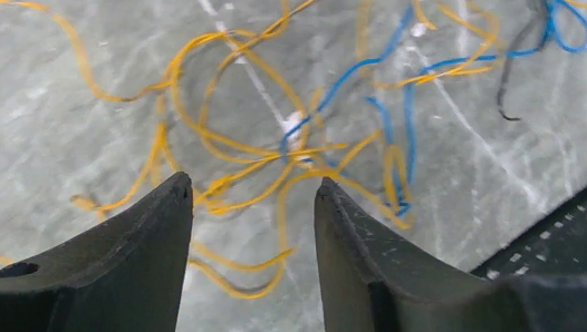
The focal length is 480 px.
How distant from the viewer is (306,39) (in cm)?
23.0

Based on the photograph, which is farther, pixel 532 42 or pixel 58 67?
pixel 532 42

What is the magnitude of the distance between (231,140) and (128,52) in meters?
0.06

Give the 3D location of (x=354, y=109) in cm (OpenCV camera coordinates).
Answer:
(3.1, -2.9, 24.4)

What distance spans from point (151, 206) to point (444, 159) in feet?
0.62

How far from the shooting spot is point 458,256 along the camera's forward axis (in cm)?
27.8

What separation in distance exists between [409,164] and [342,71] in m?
0.06

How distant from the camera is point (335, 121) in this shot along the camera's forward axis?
0.24m

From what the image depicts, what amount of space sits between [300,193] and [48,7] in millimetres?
145

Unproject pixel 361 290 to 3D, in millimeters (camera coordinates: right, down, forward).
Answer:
(10, 19, 77)

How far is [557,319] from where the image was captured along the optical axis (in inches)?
1.33

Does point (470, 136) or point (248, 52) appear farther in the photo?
point (470, 136)

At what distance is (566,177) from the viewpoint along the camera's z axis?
0.28 m

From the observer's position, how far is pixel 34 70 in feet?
0.67

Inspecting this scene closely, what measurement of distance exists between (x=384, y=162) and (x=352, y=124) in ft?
0.09

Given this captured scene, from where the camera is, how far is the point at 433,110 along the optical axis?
10.03 inches

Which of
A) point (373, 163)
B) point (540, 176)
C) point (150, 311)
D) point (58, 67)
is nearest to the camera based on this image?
point (150, 311)

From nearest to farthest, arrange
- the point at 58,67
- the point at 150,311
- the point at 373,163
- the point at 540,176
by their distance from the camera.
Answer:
the point at 150,311
the point at 58,67
the point at 373,163
the point at 540,176

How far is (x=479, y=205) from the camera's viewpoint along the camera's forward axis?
0.27 meters

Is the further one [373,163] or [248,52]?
[373,163]

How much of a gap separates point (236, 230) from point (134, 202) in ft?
0.17

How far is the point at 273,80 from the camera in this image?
23.1cm

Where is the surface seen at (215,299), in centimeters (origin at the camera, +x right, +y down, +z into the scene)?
(-4.0, 6.7, 24.8)
